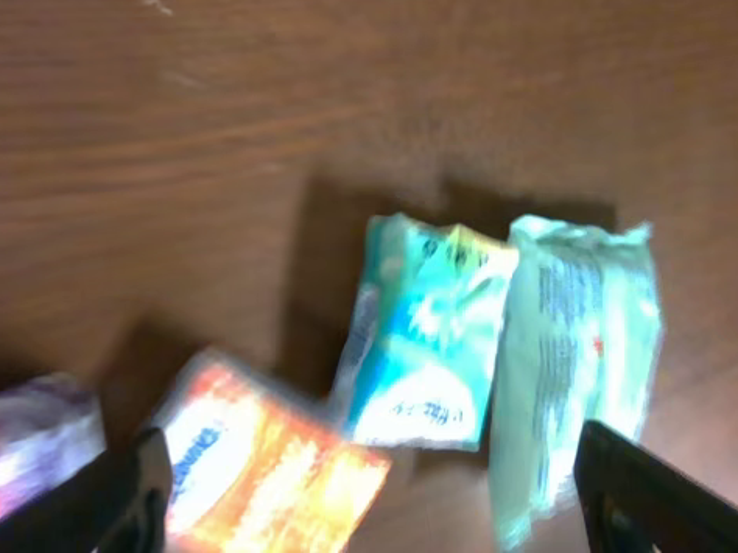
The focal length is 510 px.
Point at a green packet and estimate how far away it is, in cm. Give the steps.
Location: (584, 318)
Edges: (566, 496), (589, 226)
Size in pixels = sqrt((589 - 566)^2 + (496 - 226)^2) = 271 px
Real size: about 10.0 cm
Distance from the camera = focal length * real size / size in pixels = 510 * 10.0 / 271 = 18.8 cm
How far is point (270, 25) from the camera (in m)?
0.158
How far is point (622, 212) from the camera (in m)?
0.225
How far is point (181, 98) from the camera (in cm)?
15.1
